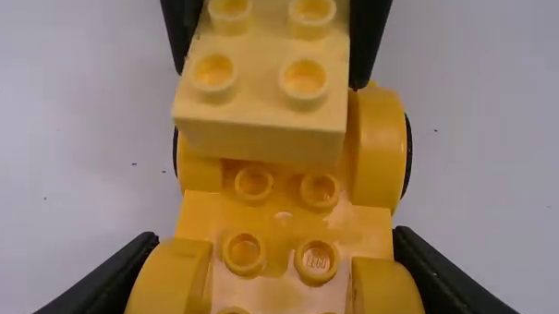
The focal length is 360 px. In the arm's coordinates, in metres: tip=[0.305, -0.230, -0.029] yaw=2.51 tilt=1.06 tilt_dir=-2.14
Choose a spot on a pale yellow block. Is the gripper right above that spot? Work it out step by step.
Pale yellow block: at (261, 93)
Where the gripper would land: (273, 250)
Error right in the image ~ 0.003 m
Error up in the image ~ 0.017 m
Image right, in the arm's axes = (cos(yaw), sin(yaw)) = (cos(2.51), sin(2.51)) = (-0.807, 0.590)
Image up, in the arm's axes = (-sin(yaw), cos(yaw)) = (-0.590, -0.807)
Move = error right * image right + error up * image up = 0.003 * (-0.807, 0.590) + 0.017 * (-0.590, -0.807) = (-0.012, -0.012) m
Target = tip + move = (0.305, -0.230) + (-0.012, -0.012) = (0.293, -0.242) m
Distance to move = sqrt((-0.012)**2 + (-0.012)**2) = 0.017 m
Lined up (within 0.02 m)? 0.017 < 0.02, so yes
